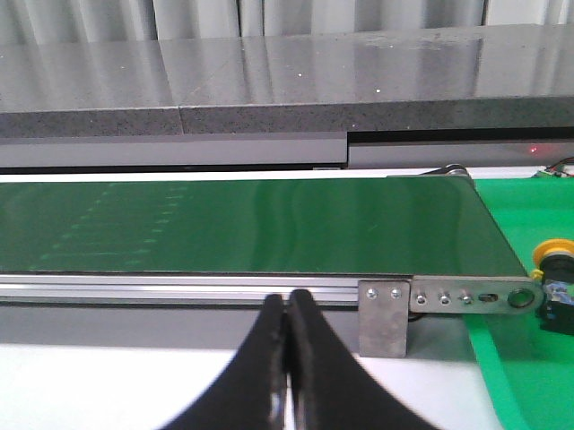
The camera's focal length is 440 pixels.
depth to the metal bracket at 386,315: 0.30m
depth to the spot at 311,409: 0.07m
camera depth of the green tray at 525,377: 0.29m
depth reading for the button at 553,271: 0.34m
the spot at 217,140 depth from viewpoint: 0.60m
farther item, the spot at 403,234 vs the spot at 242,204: the spot at 242,204
